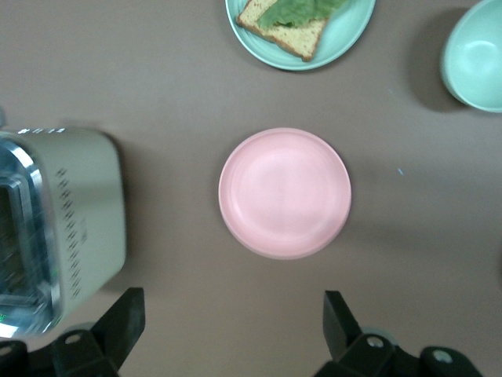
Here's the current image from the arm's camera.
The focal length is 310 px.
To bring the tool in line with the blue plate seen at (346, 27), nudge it right.
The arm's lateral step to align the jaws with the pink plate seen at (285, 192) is 6 centimeters to the right.
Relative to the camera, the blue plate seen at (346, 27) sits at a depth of 41 centimeters.
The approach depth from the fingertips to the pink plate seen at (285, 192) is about 32 centimeters.
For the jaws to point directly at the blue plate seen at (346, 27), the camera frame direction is up.
